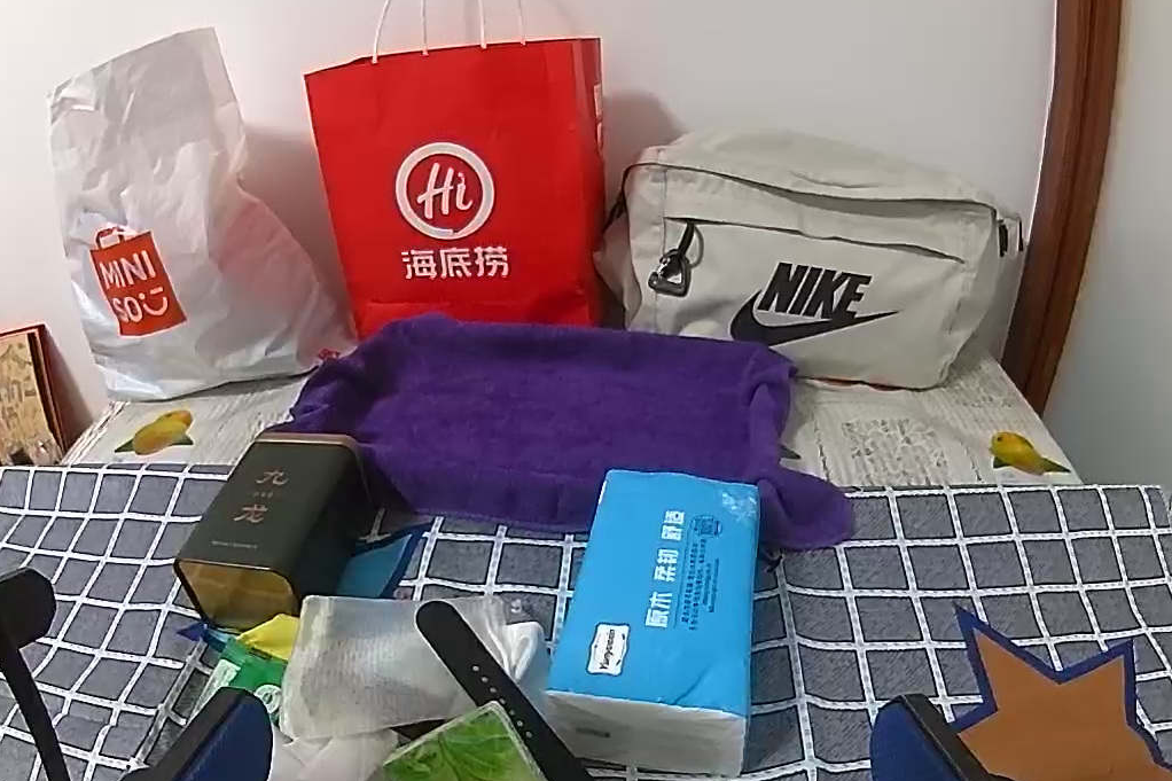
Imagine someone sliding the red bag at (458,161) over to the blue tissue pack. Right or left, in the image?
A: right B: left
A: right
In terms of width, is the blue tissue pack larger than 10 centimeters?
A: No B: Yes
A: No
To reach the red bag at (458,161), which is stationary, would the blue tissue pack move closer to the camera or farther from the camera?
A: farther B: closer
A: farther
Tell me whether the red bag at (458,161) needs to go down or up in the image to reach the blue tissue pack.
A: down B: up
A: down
